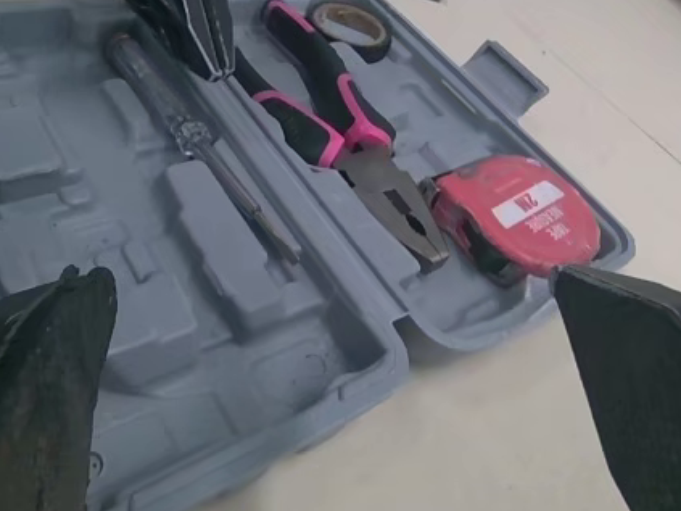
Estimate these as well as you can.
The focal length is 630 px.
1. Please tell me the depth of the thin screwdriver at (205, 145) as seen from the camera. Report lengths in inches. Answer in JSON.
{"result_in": 9}
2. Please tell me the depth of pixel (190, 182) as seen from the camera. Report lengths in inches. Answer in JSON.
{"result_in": 8}
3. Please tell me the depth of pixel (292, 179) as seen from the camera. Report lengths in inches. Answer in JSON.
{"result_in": 9}
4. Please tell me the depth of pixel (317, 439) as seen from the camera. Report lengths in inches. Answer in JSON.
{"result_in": 6}
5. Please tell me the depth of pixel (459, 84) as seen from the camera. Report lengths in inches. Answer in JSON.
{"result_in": 12}
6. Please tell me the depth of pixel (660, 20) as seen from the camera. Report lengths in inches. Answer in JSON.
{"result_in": 20}
